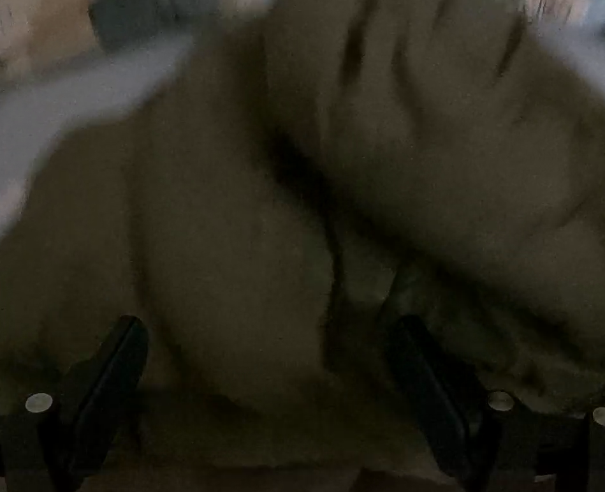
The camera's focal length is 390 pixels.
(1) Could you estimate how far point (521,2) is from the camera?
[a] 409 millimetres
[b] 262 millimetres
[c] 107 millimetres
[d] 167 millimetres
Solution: [a]
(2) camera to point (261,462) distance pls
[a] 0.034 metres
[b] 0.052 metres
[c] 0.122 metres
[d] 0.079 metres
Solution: [c]
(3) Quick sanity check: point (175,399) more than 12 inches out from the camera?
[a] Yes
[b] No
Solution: [b]
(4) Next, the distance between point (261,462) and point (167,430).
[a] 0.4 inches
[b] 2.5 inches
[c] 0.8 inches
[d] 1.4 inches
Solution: [d]
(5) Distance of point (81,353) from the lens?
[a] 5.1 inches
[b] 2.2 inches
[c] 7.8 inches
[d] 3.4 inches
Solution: [a]
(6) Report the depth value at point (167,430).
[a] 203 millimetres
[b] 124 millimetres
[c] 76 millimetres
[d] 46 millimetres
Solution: [b]
